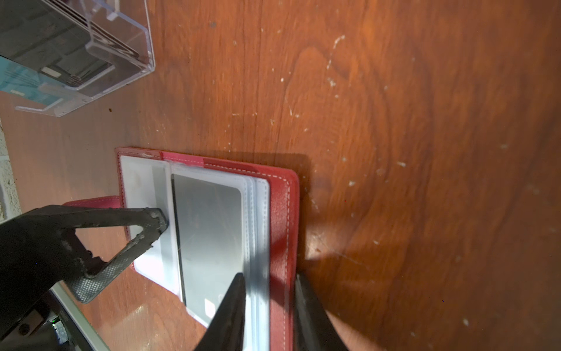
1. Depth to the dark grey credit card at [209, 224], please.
10.7 cm.
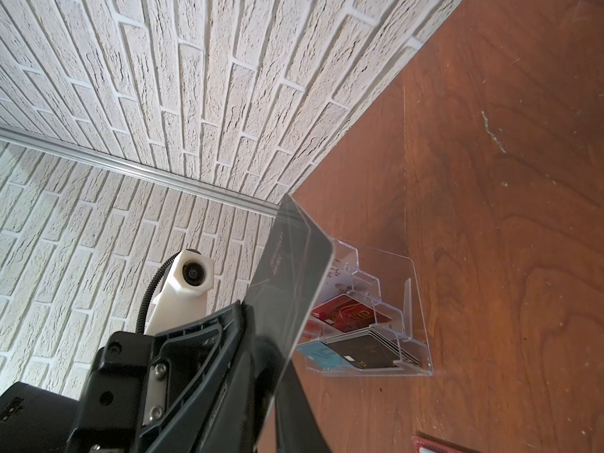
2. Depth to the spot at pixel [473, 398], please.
21.0 cm.
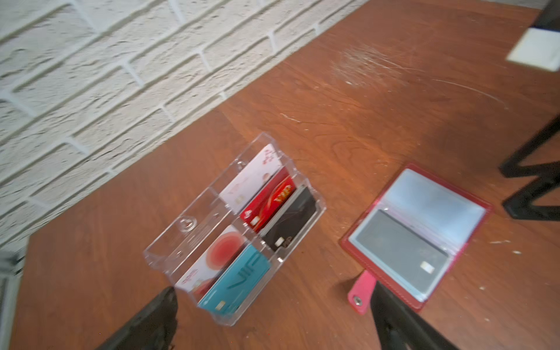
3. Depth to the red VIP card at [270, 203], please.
26.8 cm.
